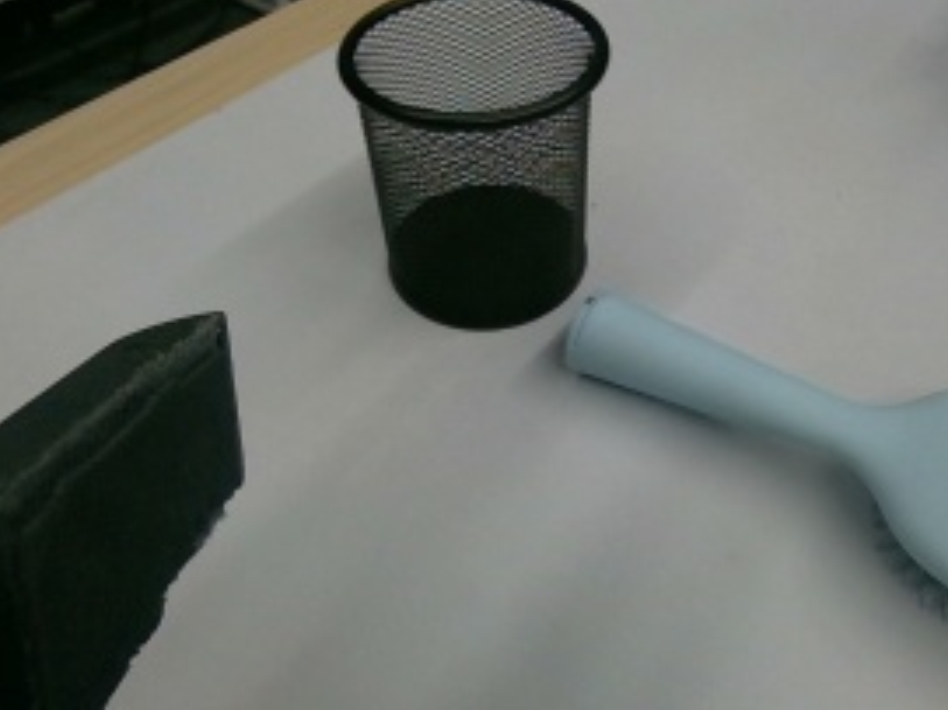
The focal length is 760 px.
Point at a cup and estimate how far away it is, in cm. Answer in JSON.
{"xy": [474, 148], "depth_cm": 23.2}
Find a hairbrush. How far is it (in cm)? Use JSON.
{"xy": [830, 431], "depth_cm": 23.4}
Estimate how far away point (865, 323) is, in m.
0.30
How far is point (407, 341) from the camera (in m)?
0.29
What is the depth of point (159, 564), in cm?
7.0
